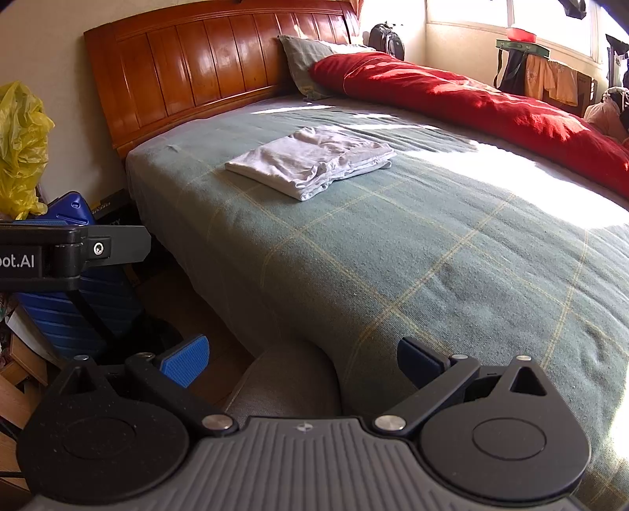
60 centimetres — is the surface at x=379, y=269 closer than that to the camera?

Yes

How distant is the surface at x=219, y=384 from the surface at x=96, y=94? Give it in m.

roughly 1.146 metres

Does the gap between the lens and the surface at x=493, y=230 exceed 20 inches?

No

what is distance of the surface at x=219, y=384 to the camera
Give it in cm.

80.3 centimetres.

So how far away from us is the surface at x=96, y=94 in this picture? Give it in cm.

It's about 75.2 centimetres away.

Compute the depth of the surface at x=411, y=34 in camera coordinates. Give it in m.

Depth: 1.728 metres.

